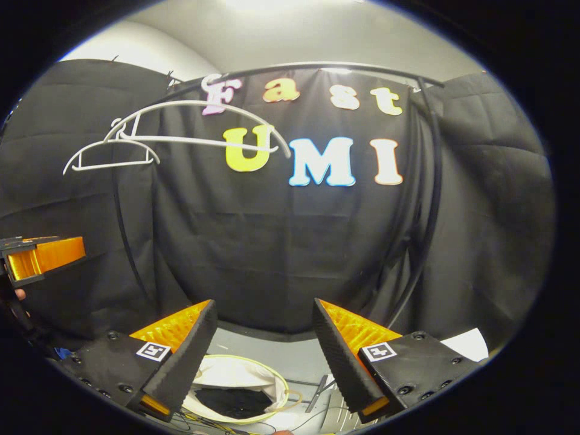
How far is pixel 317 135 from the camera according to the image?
954 millimetres

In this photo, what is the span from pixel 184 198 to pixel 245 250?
507 mm

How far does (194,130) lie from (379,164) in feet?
3.641

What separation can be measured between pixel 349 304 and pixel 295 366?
1.795 ft

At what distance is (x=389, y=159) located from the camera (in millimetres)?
900

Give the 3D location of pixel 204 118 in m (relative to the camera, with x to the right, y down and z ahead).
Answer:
(-0.521, -0.731, 0.998)

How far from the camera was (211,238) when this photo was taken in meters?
1.026

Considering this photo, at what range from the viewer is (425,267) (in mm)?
742

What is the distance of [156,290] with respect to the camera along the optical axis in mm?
911

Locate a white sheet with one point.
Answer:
[467, 344]

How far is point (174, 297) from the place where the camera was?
101.9cm

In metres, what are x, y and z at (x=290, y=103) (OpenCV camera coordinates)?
(0.029, -0.765, 0.959)

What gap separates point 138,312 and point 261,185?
114.9 cm

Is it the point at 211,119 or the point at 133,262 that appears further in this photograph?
the point at 211,119

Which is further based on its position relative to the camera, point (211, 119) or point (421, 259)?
point (211, 119)

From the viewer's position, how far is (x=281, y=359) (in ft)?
2.801

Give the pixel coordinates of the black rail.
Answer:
(301, 63)

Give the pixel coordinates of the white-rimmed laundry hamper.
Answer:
[240,365]

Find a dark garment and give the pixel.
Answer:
(234, 402)

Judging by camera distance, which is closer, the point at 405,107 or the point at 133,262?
the point at 133,262

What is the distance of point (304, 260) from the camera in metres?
0.994
